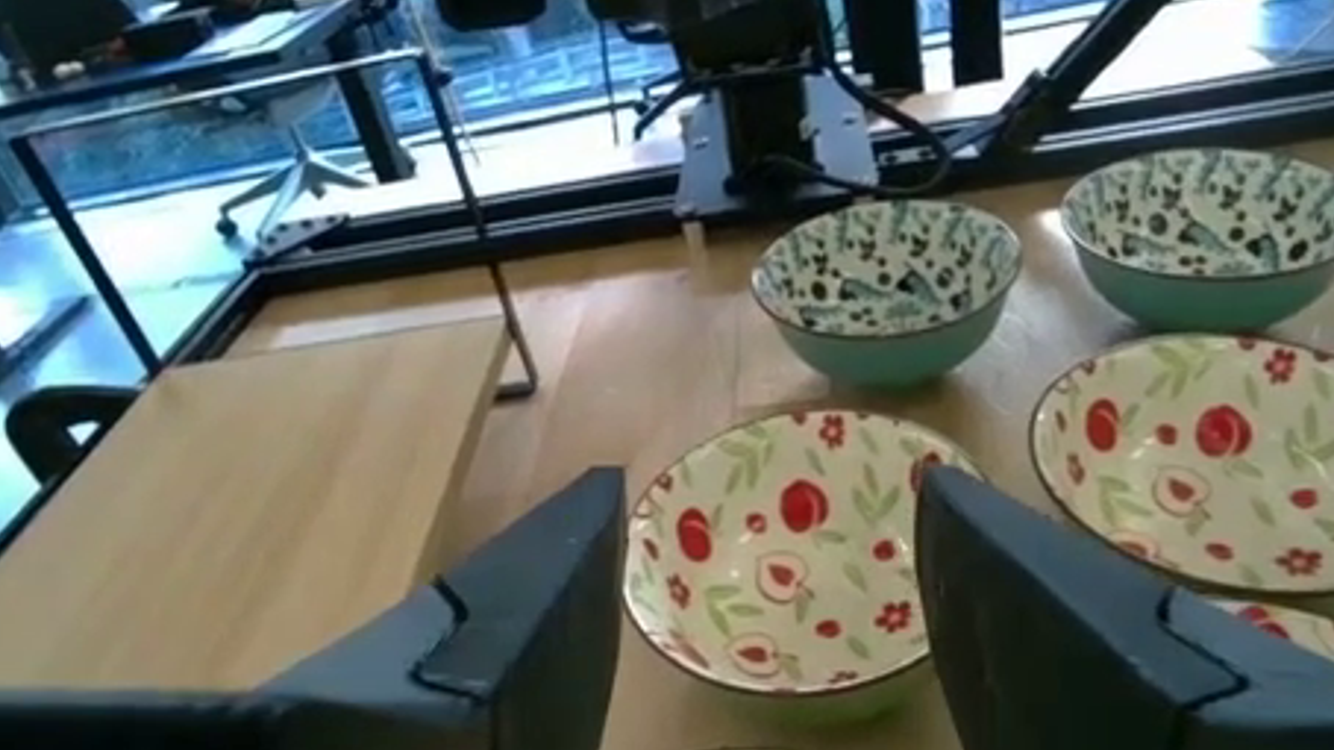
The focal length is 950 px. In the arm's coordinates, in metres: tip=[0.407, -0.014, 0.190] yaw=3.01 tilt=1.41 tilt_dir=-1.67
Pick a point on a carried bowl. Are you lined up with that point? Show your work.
Carried bowl: at (1259, 469)
Where the gripper would land if it went straight down: below the image
Error right in the image ≈ 0.161 m
Error up in the image ≈ 0.181 m
Image right, in the arm's axes = (cos(yaw), sin(yaw)) = (cos(3.01), sin(3.01)) = (-0.991, 0.131)
Image up, in the arm's axes = (-sin(yaw), cos(yaw)) = (-0.131, -0.991)
Move = error right × image right + error up × image up = 0.161 × (-0.991, 0.131) + 0.181 × (-0.131, -0.991) = (-0.183, -0.158) m
Goal = tip + move = (0.407, -0.014) + (-0.183, -0.158) = (0.224, -0.172) m
Length of the move = √((-0.183)² + (-0.158)²) = 0.242 m
Lined up (within 0.02 m)? 0.242 ≥ 0.02, so no
